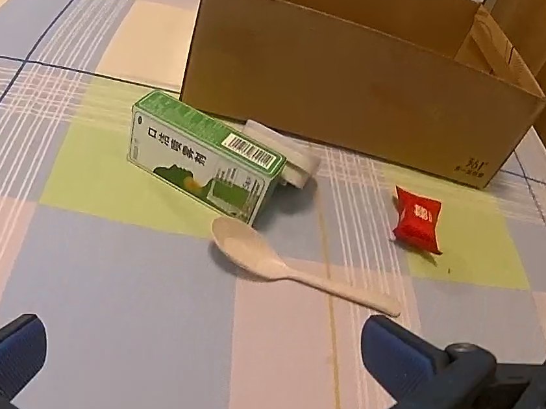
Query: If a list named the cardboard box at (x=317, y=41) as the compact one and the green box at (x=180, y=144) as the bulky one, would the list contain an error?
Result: yes
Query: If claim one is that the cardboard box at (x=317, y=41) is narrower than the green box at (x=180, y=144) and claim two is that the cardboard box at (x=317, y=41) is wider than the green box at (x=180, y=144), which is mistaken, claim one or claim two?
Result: claim one
